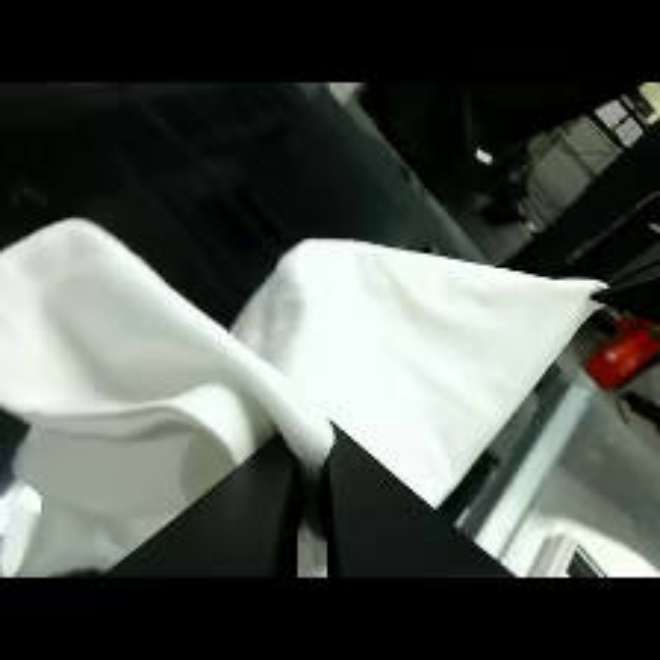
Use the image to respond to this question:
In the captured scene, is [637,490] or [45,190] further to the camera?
[637,490]

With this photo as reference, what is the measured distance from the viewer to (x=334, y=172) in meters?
1.11

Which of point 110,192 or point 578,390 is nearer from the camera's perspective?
point 110,192

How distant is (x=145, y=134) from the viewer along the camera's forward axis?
910 millimetres

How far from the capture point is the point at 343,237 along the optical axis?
103.6 centimetres

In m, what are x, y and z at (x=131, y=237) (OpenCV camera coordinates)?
(-0.202, -0.119, 0.808)

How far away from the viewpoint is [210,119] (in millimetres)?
1003

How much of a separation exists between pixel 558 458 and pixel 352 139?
0.61 metres

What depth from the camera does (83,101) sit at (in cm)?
88.1

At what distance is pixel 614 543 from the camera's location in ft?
3.35

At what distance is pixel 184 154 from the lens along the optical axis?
934 mm

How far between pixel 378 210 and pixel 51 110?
509 mm

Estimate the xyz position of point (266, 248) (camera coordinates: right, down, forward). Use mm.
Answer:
(-54, -121, 930)

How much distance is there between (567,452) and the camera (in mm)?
1075

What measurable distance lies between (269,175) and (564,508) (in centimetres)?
63.1

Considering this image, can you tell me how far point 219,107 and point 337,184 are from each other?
0.21m

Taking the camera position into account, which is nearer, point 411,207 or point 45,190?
point 45,190

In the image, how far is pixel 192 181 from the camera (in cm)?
91.8

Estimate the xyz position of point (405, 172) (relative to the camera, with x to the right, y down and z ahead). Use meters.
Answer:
(0.170, -0.295, 1.235)

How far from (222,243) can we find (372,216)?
306 mm

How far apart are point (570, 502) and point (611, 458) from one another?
17.0 cm
